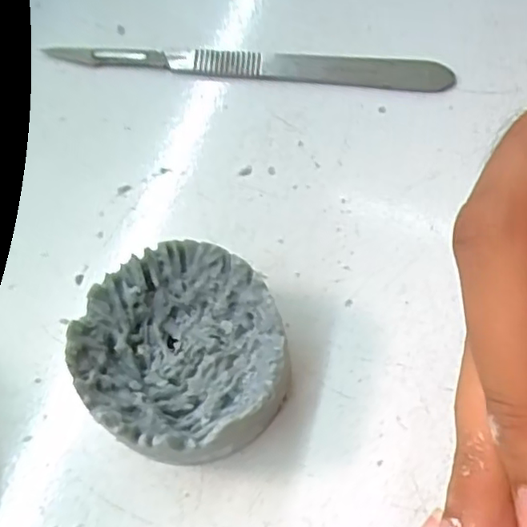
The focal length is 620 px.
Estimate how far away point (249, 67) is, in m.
0.214
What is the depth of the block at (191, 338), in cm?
16.1
